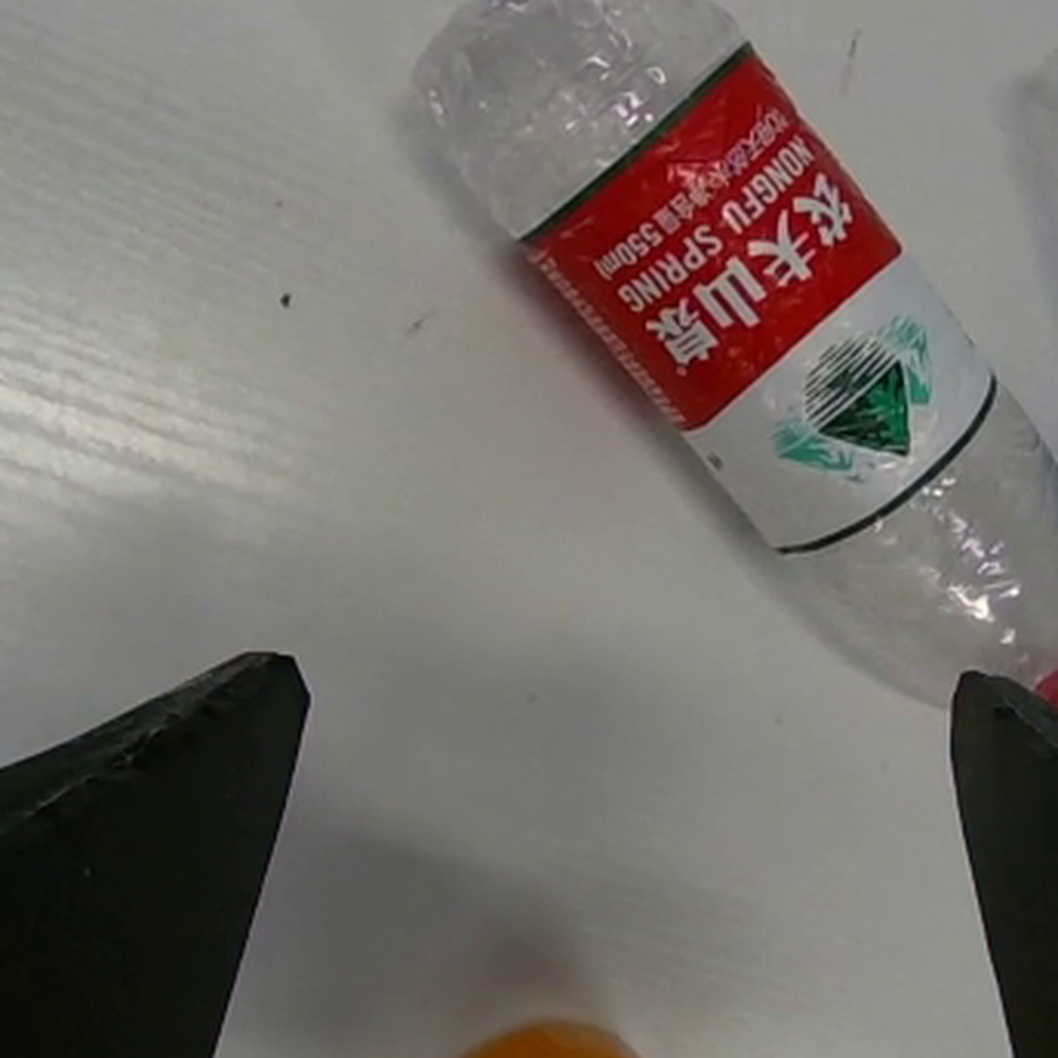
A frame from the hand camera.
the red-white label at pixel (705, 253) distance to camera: 22.7 cm
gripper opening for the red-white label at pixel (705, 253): 5.6 cm
